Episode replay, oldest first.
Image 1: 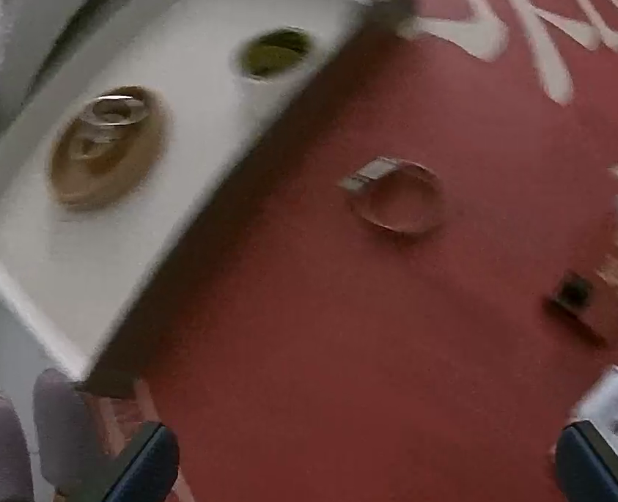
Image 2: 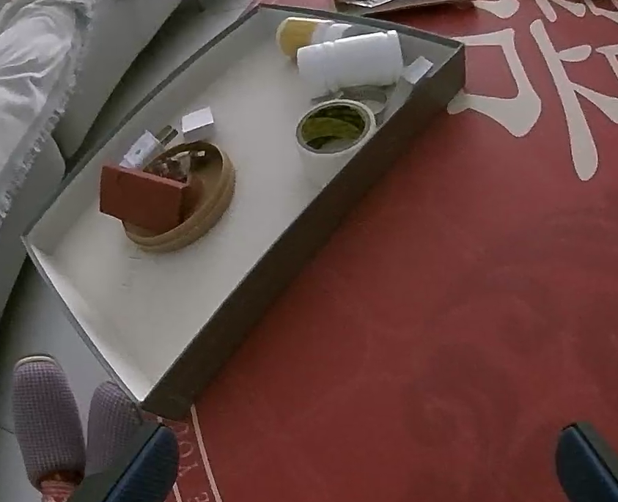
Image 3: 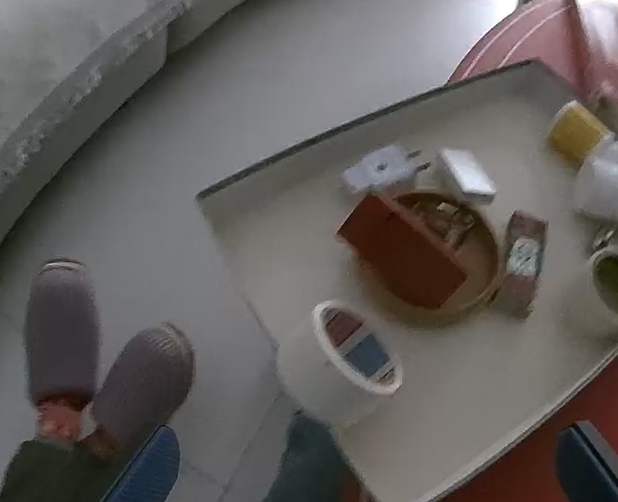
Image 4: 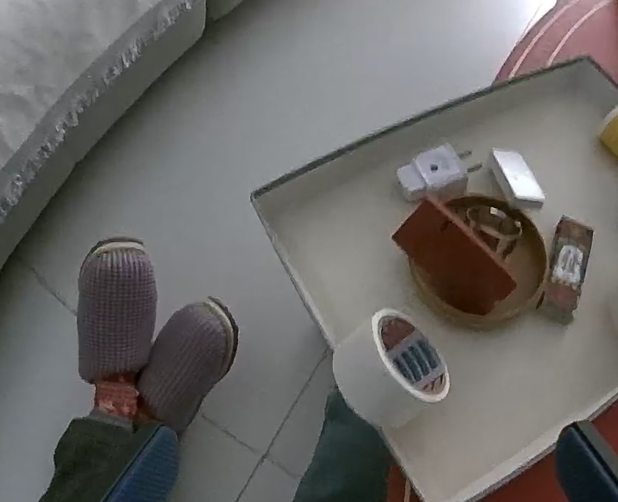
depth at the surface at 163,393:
0.56m
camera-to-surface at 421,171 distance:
0.28m
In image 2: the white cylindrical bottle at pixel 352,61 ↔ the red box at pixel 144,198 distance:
0.16m
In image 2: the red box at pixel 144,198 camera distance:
0.27m
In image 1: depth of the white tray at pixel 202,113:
0.25m
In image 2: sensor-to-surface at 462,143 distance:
0.26m
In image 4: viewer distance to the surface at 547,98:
0.31m
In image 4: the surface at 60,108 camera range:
0.61m
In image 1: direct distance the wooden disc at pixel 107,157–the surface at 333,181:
0.13m
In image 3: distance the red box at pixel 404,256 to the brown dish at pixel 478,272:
0.05m
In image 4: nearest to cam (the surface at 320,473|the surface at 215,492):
The surface at 320,473
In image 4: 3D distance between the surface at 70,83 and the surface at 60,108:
0.04m
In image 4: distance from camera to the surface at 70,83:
0.61m
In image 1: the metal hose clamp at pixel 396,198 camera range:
0.20m
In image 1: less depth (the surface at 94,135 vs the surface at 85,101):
The surface at 94,135
